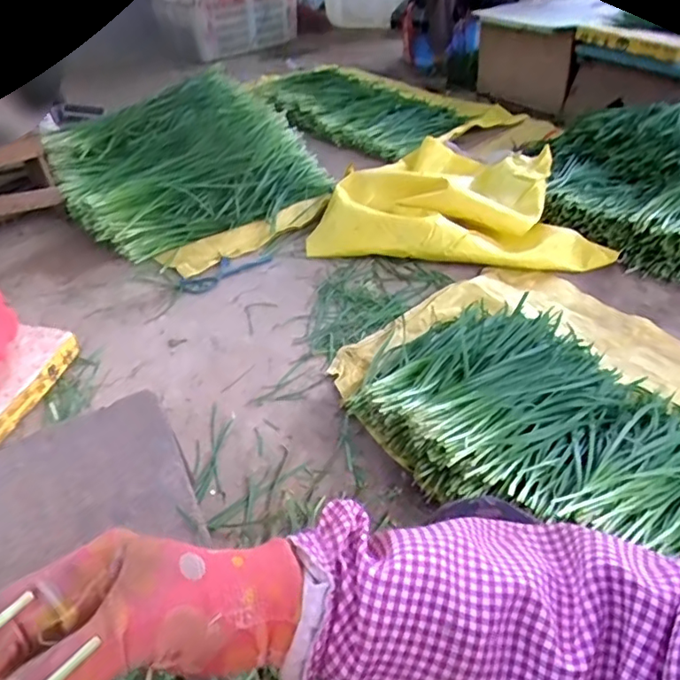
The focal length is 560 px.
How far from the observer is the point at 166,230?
4.343ft

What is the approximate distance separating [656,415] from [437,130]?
102.3cm

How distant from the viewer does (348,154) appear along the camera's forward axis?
167.6 cm

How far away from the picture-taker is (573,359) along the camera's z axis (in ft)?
2.96

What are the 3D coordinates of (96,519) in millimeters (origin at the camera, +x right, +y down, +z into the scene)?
(-251, 185, 583)

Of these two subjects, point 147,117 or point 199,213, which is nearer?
point 199,213

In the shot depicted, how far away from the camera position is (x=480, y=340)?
3.045ft

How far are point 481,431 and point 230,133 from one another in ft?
3.33

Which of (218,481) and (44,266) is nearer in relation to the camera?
(218,481)

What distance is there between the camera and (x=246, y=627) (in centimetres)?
25.7

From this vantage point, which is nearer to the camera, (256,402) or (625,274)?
(256,402)

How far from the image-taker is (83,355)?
1076mm

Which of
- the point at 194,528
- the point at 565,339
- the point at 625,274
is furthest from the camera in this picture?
the point at 625,274

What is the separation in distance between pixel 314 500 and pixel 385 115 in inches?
48.98

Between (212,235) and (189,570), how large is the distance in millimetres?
1170

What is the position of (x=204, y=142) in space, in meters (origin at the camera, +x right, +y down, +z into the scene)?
(-0.338, -0.490, 1.405)

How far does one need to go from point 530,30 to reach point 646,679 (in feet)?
5.86

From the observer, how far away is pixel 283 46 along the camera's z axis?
8.436 feet

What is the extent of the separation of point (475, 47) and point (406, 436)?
1.62 meters

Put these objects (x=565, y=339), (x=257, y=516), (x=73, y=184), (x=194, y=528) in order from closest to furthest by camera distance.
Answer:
(x=194, y=528) < (x=257, y=516) < (x=565, y=339) < (x=73, y=184)

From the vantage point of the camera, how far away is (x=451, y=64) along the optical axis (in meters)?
1.98

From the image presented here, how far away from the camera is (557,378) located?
2.832 ft

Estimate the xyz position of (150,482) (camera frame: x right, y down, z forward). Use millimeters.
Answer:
(-203, 152, 604)
